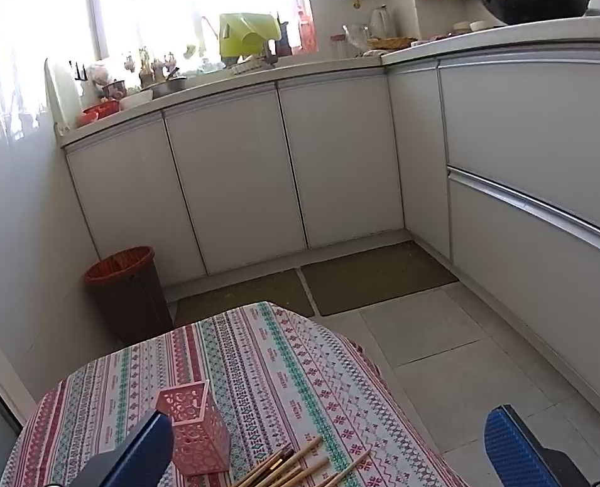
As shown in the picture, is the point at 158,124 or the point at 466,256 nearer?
the point at 466,256

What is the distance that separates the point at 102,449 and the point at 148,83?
172.6 centimetres

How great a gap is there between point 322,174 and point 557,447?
1.170 metres

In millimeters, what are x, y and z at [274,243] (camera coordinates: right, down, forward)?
(-100, -2, 1501)

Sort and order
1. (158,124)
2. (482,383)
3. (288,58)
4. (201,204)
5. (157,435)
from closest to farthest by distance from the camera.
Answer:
(157,435) → (482,383) → (158,124) → (201,204) → (288,58)

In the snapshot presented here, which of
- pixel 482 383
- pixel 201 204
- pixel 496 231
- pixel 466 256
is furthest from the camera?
pixel 201 204

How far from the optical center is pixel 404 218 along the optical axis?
5.084ft

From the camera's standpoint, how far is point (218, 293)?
1.506m

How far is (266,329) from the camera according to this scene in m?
0.730

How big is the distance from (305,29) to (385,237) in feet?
3.731

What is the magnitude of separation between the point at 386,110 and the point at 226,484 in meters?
1.327

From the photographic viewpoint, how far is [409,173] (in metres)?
1.373

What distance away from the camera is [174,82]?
1.566 m

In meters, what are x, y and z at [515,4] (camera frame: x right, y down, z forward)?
(0.547, -0.677, 0.777)

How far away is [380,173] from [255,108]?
532 millimetres

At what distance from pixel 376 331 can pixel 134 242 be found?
3.113ft

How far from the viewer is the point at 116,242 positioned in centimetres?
137.9

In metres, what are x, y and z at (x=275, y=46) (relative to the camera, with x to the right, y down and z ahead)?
(-0.134, -0.983, 1.737)

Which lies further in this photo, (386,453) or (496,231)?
(496,231)

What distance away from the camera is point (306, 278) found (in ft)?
4.881

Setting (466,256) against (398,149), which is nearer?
(466,256)

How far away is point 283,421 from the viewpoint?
0.501 metres

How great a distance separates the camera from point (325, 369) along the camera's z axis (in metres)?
0.589
